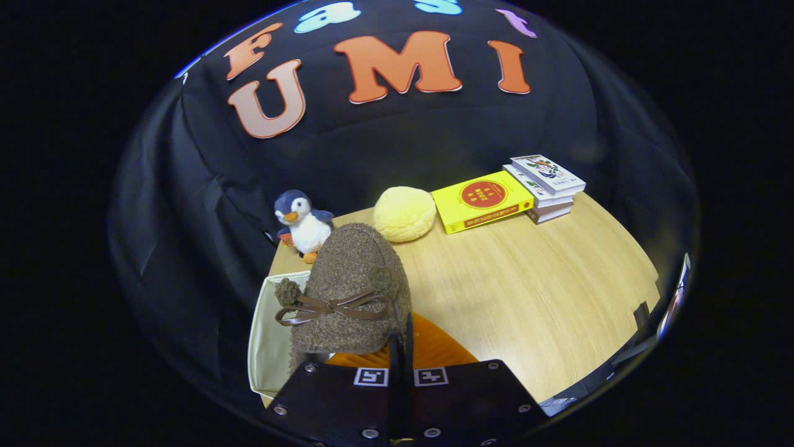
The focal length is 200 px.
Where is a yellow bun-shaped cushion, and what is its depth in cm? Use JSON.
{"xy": [404, 218], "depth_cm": 48.2}
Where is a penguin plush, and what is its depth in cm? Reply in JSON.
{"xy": [307, 222], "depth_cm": 51.0}
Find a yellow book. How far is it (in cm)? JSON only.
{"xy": [489, 197], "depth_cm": 53.3}
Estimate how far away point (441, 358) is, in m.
0.080
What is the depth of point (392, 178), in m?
0.718
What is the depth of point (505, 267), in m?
0.419
